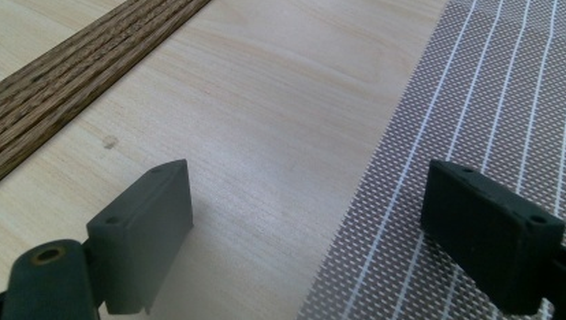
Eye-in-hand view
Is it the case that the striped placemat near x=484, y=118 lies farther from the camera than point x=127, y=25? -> No.
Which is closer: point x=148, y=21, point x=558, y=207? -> point x=558, y=207
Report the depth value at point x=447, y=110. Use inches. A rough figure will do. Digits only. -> 5
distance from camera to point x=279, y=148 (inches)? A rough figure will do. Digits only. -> 5
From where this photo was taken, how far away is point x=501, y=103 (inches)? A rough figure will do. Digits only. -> 5
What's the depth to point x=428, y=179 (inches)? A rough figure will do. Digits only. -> 3
